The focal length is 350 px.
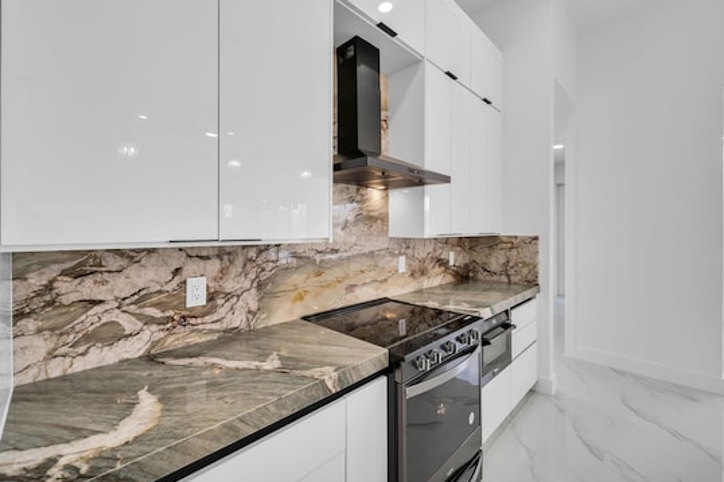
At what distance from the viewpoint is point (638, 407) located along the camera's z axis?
2737 millimetres

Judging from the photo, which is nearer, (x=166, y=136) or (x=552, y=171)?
(x=166, y=136)

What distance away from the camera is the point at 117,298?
1.17m

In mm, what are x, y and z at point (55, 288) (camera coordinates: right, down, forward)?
(-966, 149, 1041)

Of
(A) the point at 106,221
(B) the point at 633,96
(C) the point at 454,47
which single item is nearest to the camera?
(A) the point at 106,221

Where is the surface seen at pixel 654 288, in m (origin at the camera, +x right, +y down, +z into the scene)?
(2.52, 0.40, 3.19)

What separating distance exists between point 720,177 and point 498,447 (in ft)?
8.95

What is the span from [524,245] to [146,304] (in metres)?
2.68

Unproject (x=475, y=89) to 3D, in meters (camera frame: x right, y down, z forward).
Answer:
(0.81, -1.10, 2.52)

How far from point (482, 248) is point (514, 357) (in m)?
1.03

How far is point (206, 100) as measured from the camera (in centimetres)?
104

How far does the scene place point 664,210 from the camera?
313cm

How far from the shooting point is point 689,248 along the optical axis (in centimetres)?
303

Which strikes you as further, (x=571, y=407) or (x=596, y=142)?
(x=596, y=142)

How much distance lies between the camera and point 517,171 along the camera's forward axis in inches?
114

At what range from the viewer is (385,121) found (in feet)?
7.43

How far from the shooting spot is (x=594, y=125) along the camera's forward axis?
3425 millimetres

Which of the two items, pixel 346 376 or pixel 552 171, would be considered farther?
pixel 552 171

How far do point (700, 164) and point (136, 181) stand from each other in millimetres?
3942

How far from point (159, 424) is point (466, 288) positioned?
2.29 meters

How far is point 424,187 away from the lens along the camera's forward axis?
82.9 inches

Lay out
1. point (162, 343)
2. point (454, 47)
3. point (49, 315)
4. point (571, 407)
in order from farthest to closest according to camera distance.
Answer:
point (571, 407), point (454, 47), point (162, 343), point (49, 315)

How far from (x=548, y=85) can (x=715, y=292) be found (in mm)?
2111
